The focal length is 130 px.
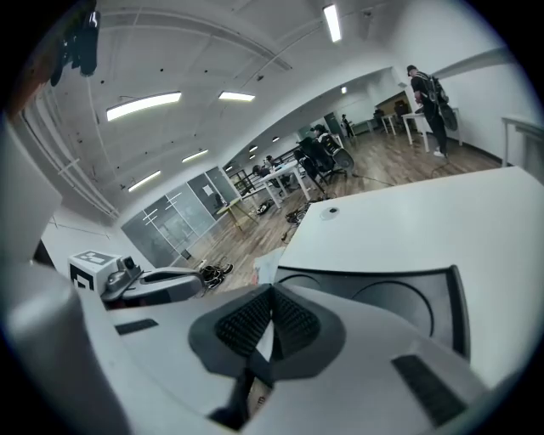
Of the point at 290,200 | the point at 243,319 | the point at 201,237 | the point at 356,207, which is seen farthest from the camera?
the point at 201,237

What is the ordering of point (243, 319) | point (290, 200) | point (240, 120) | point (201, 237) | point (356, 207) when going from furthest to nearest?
point (201, 237), point (240, 120), point (290, 200), point (356, 207), point (243, 319)

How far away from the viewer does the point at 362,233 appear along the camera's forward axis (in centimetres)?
25.0

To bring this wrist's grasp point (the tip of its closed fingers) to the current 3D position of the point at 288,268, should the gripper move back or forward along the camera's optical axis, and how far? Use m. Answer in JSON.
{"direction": "forward", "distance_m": 0.077}

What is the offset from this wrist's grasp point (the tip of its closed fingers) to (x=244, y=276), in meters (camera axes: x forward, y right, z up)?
(1.404, -0.359, -0.655)

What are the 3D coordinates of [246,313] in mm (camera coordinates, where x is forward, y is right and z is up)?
(70, -17, -60)

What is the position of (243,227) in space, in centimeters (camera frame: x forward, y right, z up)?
(300.4, -71.6, -17.4)

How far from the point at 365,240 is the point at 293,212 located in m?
1.880

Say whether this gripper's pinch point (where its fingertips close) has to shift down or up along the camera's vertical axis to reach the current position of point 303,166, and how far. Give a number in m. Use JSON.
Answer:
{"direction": "up", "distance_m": 0.979}

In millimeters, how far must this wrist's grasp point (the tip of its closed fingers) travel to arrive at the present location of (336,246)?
216

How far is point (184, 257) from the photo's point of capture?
3580 millimetres

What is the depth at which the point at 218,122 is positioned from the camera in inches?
151.60

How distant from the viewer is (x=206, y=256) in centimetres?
270.8

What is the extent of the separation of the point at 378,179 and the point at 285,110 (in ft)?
11.021

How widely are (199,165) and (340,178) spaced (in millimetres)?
5425

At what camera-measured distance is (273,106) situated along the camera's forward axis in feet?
10.413

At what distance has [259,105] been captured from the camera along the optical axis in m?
3.221

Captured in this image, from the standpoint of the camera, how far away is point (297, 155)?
2.090m

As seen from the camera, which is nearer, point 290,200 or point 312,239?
point 312,239

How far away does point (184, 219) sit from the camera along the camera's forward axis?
4.280 m

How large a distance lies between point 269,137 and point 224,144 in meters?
1.823

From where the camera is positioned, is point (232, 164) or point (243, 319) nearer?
point (243, 319)

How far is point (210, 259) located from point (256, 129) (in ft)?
13.885

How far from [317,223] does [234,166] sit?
597.3cm

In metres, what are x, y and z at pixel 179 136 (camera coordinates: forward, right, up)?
(3.228, -3.091, 2.760)

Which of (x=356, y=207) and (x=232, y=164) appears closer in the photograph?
(x=356, y=207)

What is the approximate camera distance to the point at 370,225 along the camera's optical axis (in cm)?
25.2
